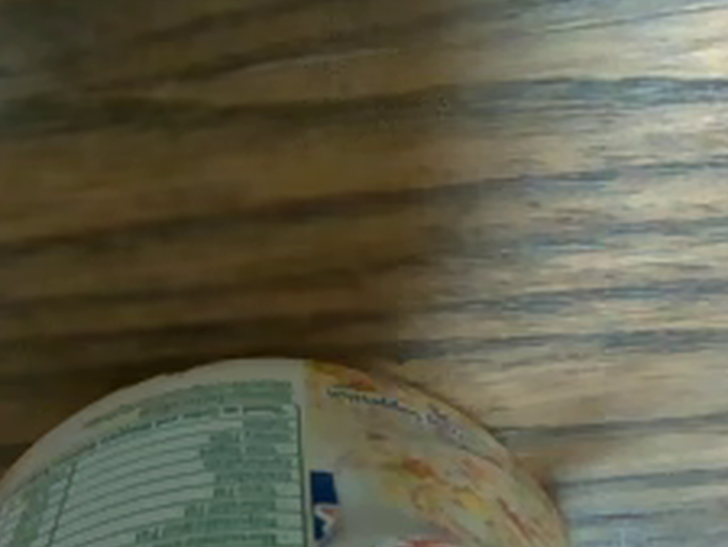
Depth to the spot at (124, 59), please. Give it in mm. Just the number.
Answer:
95
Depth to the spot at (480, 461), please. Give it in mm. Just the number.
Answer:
100
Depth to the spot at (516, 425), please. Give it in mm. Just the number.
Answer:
112
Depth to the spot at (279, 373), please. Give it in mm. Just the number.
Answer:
102
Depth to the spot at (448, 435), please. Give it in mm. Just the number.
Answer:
102
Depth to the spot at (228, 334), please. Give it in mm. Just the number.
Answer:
105
